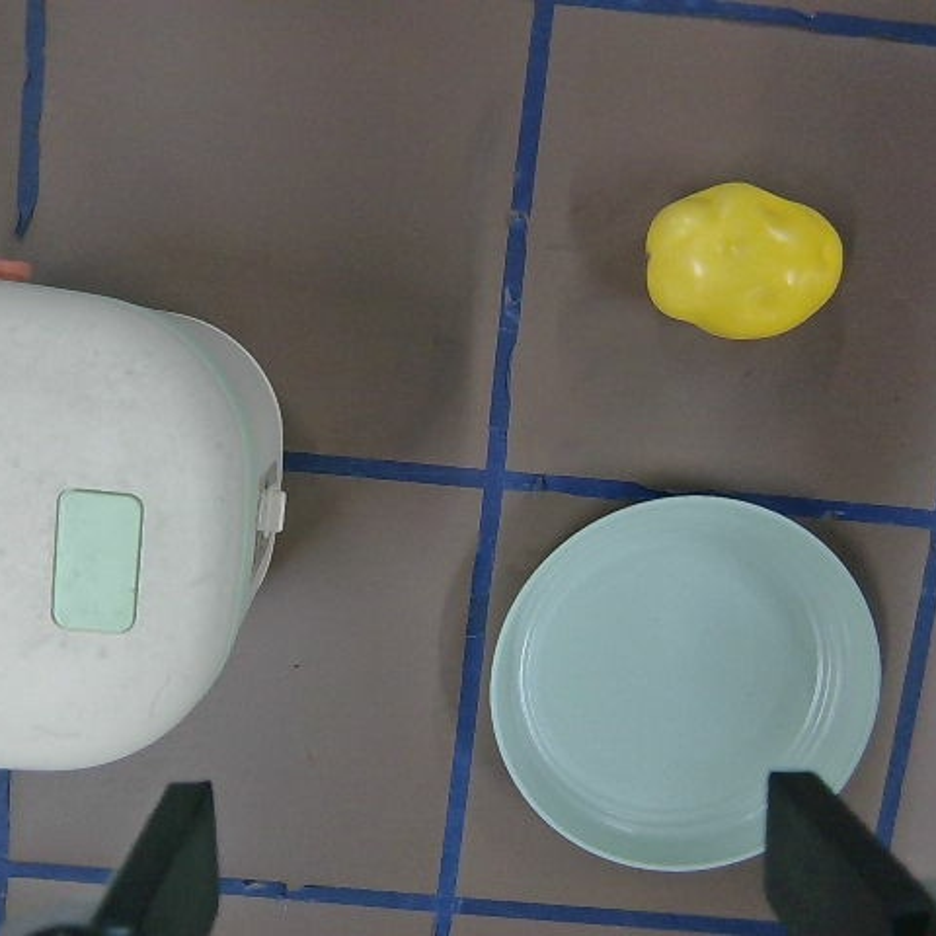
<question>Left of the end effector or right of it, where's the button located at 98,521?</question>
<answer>Left.</answer>
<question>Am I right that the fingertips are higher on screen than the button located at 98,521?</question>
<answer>No.</answer>
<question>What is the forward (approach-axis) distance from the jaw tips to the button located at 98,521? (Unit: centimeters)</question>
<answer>12.3cm.</answer>
